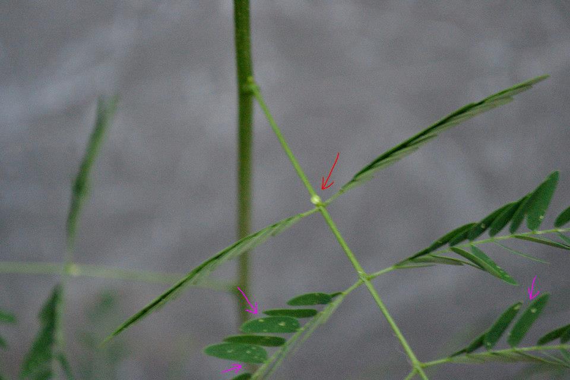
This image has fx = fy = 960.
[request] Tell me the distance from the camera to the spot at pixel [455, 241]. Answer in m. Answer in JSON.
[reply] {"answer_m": 0.158}
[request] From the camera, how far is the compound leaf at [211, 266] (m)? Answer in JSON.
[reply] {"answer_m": 0.147}
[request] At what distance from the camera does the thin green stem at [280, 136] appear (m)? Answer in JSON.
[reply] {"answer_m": 0.181}
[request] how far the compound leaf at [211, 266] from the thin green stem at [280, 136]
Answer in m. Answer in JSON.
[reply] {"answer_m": 0.042}
